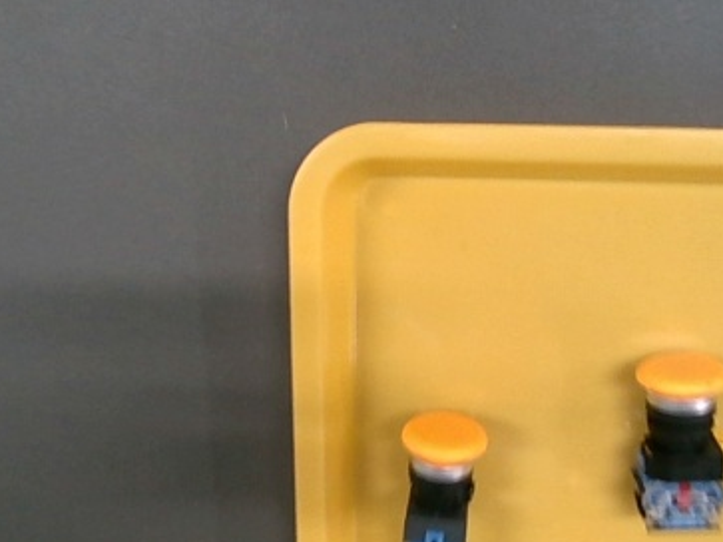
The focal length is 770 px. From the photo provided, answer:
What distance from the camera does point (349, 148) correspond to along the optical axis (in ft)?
1.073

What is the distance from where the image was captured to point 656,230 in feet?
1.125

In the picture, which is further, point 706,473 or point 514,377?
point 514,377

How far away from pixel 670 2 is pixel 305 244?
0.591 ft

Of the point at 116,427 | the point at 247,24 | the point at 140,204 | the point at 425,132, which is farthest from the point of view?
the point at 116,427

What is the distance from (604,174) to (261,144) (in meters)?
0.153

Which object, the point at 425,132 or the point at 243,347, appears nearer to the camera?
the point at 425,132

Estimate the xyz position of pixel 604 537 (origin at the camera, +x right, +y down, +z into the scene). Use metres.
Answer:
(0.122, 0.133, 0.374)

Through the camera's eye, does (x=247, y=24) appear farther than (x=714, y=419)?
Yes

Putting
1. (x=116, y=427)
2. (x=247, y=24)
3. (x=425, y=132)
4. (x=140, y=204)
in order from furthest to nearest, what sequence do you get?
(x=116, y=427) → (x=140, y=204) → (x=247, y=24) → (x=425, y=132)

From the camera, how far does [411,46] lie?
1.131ft

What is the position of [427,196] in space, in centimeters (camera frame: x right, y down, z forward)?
(3.0, -3.3, 35.4)

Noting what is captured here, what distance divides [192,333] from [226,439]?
58 millimetres

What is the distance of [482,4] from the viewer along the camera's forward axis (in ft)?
1.107

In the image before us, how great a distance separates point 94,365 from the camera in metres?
0.397

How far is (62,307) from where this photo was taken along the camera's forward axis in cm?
39.3

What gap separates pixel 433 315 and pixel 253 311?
88 millimetres

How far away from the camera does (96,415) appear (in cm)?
40.3

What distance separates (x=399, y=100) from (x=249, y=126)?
7.0 centimetres

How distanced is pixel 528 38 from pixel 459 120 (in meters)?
0.044

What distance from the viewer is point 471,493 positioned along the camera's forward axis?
34.6cm

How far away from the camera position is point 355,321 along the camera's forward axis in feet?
1.209

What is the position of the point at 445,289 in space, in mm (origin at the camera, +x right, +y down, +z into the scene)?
(39, 9, 361)
